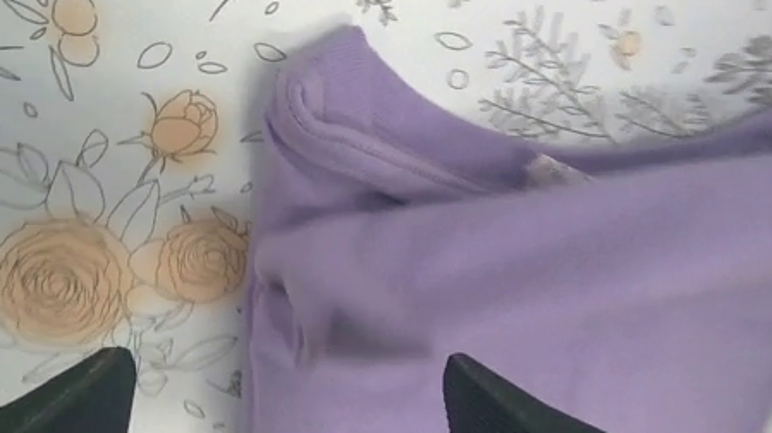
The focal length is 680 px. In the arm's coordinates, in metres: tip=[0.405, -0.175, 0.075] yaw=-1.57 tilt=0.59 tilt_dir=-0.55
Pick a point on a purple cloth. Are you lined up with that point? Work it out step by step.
Purple cloth: pixel (640, 296)
Going straight down, the gripper lands at: (218, 275)
Offset right in the image ≈ 0.114 m
Offset up in the image ≈ -0.003 m
Image right, in the arm's axes = (cos(yaw), sin(yaw)) = (cos(-1.57), sin(-1.57)) = (0.001, -1.000)
Image up, in the arm's axes = (-sin(yaw), cos(yaw)) = (1.000, 0.001)
Move = offset right · image right + offset up · image up = 0.114 · (0.001, -1.000) + (-0.003) · (1.000, 0.001) = (-0.003, -0.114) m
Target = tip + move = (0.405, -0.175) + (-0.003, -0.114) = (0.402, -0.289) m
Distance to move = √((-0.003)² + (-0.114)²) = 0.114 m
Lined up (within 0.02 m)? 0.114 ≥ 0.02, so no
